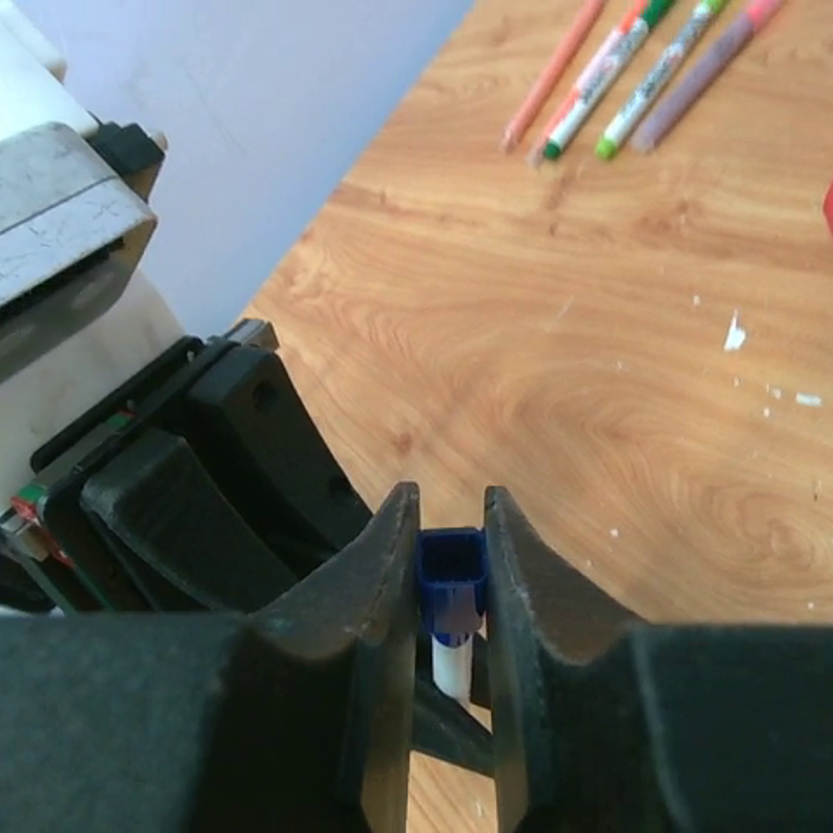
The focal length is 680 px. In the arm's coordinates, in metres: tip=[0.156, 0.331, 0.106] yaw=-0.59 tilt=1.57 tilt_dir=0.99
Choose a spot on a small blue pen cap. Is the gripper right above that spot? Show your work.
Small blue pen cap: pixel (450, 554)
Where the gripper would land: (651, 642)
Offset right in the picture ≈ 0.009 m, ignoring height (the point only appears left of the landing spot because of the viewpoint)
Offset up in the picture ≈ -0.017 m, ignoring height (the point only appears above the landing spot because of the viewpoint)
Picture right, in the arm's axes = (cos(yaw), sin(yaw)) = (cos(-0.59), sin(-0.59)) = (0.831, -0.556)
Picture up, in the arm's axes = (-sin(yaw), cos(yaw)) = (0.556, 0.831)
Move = offset right × picture right + offset up × picture up = 0.009 × (0.831, -0.556) + (-0.017) × (0.556, 0.831) = (-0.002, -0.019) m
Target = tip + move = (0.156, 0.331) + (-0.002, -0.019) = (0.154, 0.312) m
Distance to move = √((-0.002)² + (-0.019)²) = 0.019 m
Lined up (within 0.02 m)? 0.019 < 0.02, so yes
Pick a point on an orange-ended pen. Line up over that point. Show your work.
Orange-ended pen: pixel (573, 39)
Where the gripper would land: (651, 642)
Offset right in the picture ≈ 0.027 m, ignoring height (the point only appears left of the landing spot because of the viewpoint)
Offset up in the picture ≈ 0.406 m
Picture right, in the arm's axes = (cos(yaw), sin(yaw)) = (cos(-0.59), sin(-0.59)) = (0.831, -0.556)
Picture up, in the arm's axes = (-sin(yaw), cos(yaw)) = (0.556, 0.831)
Move = offset right × picture right + offset up × picture up = 0.027 × (0.831, -0.556) + 0.406 × (0.556, 0.831) = (0.248, 0.322) m
Target = tip + move = (0.156, 0.331) + (0.248, 0.322) = (0.404, 0.653) m
Distance to move = √(0.248² + 0.322²) = 0.406 m
Lined up before the move (within 0.02 m)? 0.406 ≥ 0.02, so no
